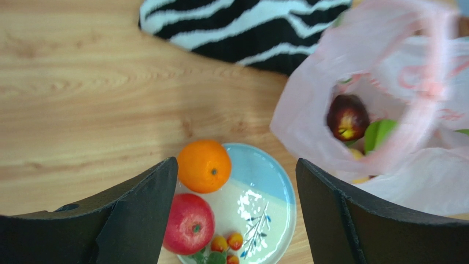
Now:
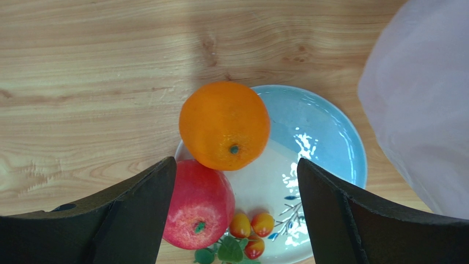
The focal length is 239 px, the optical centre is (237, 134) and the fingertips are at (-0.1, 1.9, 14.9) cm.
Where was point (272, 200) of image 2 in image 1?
[238, 222]
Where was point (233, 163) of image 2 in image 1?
[214, 182]
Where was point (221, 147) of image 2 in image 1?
[206, 170]
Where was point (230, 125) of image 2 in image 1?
[211, 157]
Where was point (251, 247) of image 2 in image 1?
[229, 260]
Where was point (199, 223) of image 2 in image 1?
[195, 225]
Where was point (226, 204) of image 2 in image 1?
[211, 217]
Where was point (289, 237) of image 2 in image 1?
[255, 252]
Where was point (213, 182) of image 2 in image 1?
[201, 200]
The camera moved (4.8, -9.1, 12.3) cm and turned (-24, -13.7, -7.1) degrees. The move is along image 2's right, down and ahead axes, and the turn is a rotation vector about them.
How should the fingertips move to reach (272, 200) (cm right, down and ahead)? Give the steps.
Match in image 1: (238, 222)
Lens distortion: small
With the camera's turn undone = (238, 222) rotated by (24, 13.7, 7.1) degrees = (291, 122)
Shift in y = 122 − 200 = -78 px
Pixels from centre = 122 − 134 = -12 px
Depth = (focal length × move down − pixels from centre × move ahead) / shift = (239 × (-9.1) − (-12) × 12.3) / (-78) = (-2174.9 − (-147.6)) / (-78) = -2027.3 / (-78) = 26.0 cm
Right of the camera = (x − centre x) × depth / focal length = (272 − 237) × 26.0 / 239 = 3.8 cm
Down from the camera = (y − centre y) × depth / focal length = (200 − 134) × 26.0 / 239 = 7.2 cm
From the fingertips = (right, down, depth) − fingertips = (3.8, 7.2, 26.0) − (-0.1, 1.9, 14.9) = (3.9, 5.3, 11.1) cm
Between the fingers? no
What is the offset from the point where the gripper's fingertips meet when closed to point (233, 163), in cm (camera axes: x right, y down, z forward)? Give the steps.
Match in image 1: (214, 182)
Lens distortion: small
With the camera's turn undone = (214, 182) rotated by (24, 13.7, 7.1) degrees = (273, 81)
Shift in y = 81 − 163 = -82 px
Pixels from centre = 81 − 134 = -53 px
Depth = (focal length × move down − pixels from centre × move ahead) / shift = (239 × (-9.1) − (-53) × 12.3) / (-82) = (-2174.9 − (-651.9)) / (-82) = -1523 / (-82) = 18.6 cm
Right of the camera = (x − centre x) × depth / focal length = (233 − 237) × 18.6 / 239 = -0.3 cm
Down from the camera = (y − centre y) × depth / focal length = (163 − 134) × 18.6 / 239 = 2.3 cm
From the fingertips = (right, down, depth) − fingertips = (-0.3, 2.3, 18.6) − (-0.1, 1.9, 14.9) = (-0.2, 0.4, 3.7) cm
Between the fingers? no
